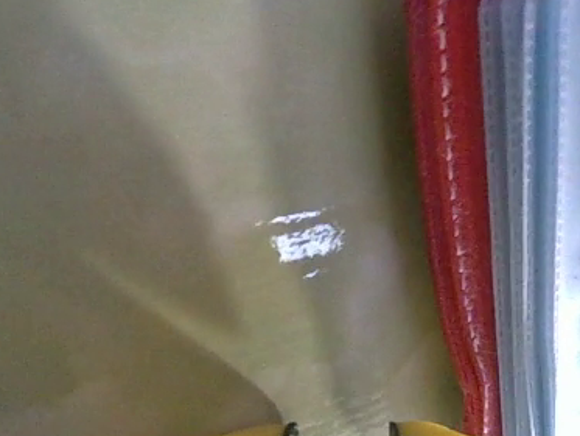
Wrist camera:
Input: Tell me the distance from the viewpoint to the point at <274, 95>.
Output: Roughly 7.4cm.
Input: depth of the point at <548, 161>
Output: Roughly 7.6cm.
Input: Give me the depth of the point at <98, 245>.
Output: Roughly 6.9cm.
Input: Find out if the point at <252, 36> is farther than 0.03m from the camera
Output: Yes.
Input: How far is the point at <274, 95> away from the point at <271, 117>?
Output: Roughly 0.3cm.
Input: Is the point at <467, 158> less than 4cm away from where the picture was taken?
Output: No.
